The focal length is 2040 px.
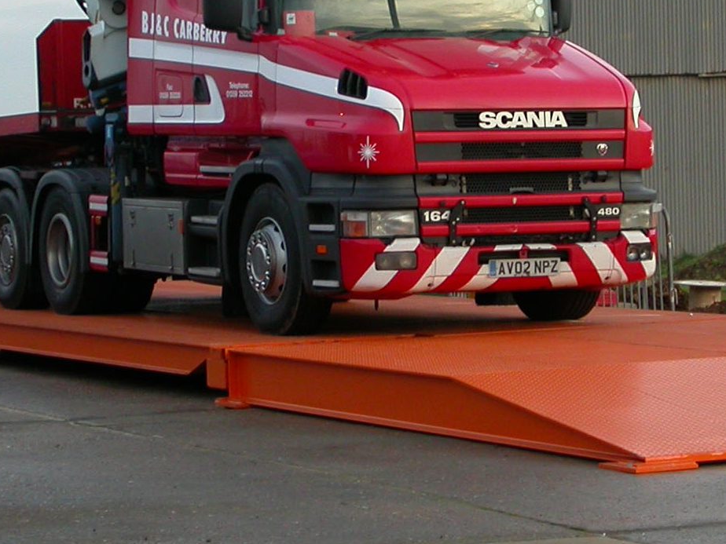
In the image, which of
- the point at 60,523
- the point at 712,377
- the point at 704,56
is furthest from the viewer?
the point at 704,56

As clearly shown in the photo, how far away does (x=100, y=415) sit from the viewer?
41.9 feet

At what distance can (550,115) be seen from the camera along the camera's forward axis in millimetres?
12858

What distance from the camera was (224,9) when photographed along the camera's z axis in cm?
1336

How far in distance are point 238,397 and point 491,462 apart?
9.62 feet

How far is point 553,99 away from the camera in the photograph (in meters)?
12.9

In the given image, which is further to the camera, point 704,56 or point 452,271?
point 704,56

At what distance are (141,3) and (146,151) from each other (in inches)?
43.8

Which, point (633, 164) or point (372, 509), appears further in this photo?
point (633, 164)

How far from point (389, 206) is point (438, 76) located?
0.89 metres

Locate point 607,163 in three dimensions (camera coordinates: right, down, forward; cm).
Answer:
(158, -70, 1312)

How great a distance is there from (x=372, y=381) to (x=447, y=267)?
54.9 inches

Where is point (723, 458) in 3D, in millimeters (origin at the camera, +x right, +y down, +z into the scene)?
(1771, 919, 10036)

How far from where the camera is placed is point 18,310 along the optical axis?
17054 millimetres

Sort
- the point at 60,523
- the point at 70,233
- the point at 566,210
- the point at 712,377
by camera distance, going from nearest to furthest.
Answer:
1. the point at 60,523
2. the point at 712,377
3. the point at 566,210
4. the point at 70,233

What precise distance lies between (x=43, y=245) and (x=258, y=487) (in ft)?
23.8

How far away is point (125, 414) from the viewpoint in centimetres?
1279

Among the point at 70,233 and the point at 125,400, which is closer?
the point at 125,400

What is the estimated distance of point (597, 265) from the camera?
518 inches

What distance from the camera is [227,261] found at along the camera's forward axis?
45.6ft

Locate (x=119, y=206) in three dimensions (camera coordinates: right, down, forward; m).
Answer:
(-1.84, -0.50, 15.46)

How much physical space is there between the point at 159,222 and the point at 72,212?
1482 millimetres

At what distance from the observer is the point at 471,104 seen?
12.6 metres
